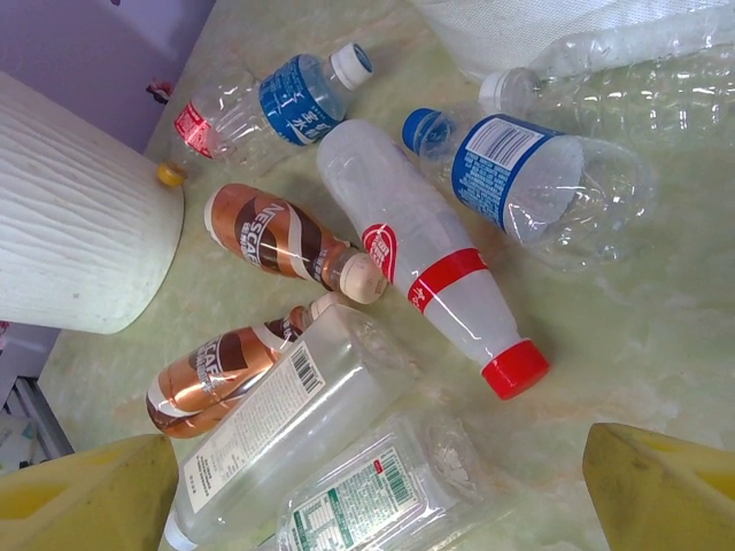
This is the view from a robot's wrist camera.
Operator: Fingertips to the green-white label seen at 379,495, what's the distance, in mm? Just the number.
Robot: 125
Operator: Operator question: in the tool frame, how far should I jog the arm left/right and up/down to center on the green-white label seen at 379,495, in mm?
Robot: right by 2, down by 102
